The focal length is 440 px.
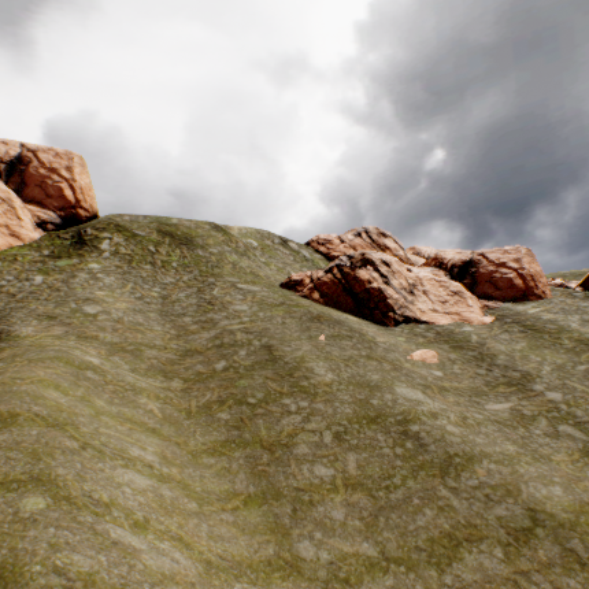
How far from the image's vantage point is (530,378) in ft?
82.0

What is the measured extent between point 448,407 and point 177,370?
588 inches

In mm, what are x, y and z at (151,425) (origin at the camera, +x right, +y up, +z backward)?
(-5866, -5504, -18360)

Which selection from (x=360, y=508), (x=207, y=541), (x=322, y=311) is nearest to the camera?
(x=207, y=541)

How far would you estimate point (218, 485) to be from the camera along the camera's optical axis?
15867 millimetres

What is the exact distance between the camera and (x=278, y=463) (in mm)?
17284

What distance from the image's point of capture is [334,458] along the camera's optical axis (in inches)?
693

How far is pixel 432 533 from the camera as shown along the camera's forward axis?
1400cm

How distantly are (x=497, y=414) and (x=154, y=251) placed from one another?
34.5 m

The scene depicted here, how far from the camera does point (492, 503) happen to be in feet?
49.4

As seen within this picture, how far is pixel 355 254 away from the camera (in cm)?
4137

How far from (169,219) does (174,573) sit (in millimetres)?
46692

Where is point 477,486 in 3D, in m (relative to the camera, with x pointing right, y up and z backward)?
(7.08, -7.46, -15.80)

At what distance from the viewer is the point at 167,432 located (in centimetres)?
1843

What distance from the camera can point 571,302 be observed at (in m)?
36.8

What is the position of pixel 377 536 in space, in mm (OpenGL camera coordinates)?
(2816, -8188, -13954)

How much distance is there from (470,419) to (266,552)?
12.5 meters

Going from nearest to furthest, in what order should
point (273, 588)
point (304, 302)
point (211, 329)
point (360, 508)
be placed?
point (273, 588), point (360, 508), point (211, 329), point (304, 302)

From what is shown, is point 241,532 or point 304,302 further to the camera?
point 304,302

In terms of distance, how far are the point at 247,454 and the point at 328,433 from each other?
3678 mm

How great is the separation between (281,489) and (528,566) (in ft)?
28.4

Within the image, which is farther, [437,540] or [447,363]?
[447,363]

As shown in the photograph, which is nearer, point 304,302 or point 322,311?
point 322,311
